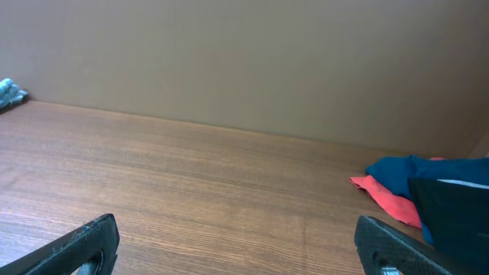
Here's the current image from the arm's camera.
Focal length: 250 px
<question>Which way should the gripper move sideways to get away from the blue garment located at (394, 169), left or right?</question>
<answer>Left.</answer>
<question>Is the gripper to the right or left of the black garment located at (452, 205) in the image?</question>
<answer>Left.</answer>
